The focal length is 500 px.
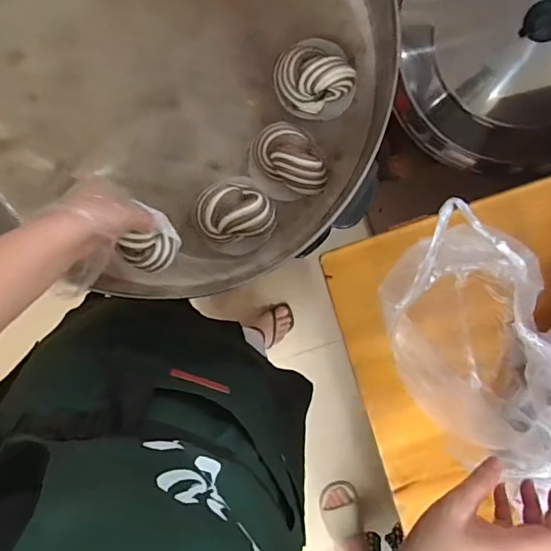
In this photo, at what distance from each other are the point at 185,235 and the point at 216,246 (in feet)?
0.136

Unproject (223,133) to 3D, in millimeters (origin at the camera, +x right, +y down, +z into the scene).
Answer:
(-63, -174, 612)

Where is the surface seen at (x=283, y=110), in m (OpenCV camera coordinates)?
(0.010, -0.199, 0.605)

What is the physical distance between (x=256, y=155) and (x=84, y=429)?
36.2cm

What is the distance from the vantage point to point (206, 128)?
2.007 feet

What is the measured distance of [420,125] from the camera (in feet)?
3.398

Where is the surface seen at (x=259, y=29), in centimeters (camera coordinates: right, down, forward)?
(-1.9, -29.4, 59.8)

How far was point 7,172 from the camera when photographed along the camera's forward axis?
24.16 inches

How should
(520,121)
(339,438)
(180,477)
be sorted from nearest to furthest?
(180,477)
(520,121)
(339,438)

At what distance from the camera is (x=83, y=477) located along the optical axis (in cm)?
25.5

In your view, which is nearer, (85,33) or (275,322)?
(85,33)

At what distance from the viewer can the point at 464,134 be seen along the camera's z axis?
40.36 inches

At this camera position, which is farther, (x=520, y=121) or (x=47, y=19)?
(x=520, y=121)

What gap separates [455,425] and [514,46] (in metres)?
0.717

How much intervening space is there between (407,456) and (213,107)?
50.3cm

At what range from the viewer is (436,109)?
101.9cm

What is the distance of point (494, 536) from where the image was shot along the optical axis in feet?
1.254

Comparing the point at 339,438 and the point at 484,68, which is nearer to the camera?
the point at 484,68

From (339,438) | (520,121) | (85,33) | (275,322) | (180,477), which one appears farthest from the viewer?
(339,438)

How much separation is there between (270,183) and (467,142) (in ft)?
1.969

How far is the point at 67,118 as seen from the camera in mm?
592

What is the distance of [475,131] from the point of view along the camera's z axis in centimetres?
101.4

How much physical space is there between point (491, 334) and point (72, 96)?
0.590 metres
